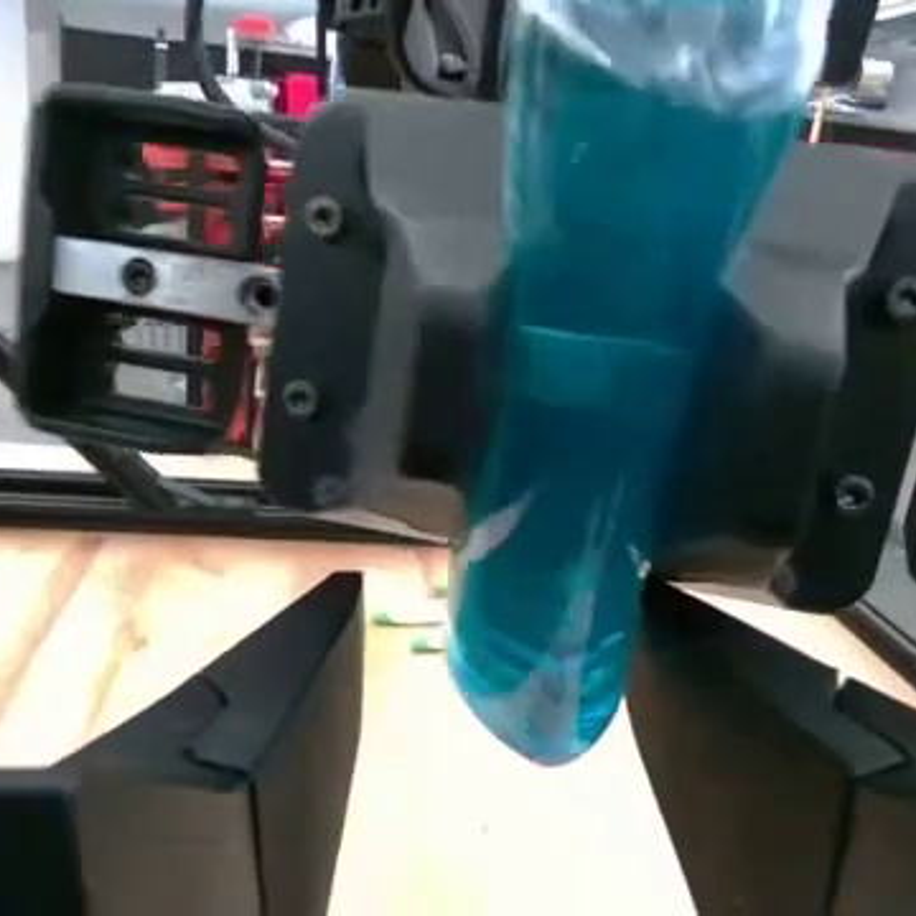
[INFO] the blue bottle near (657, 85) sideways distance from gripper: Right: 1.1 centimetres.
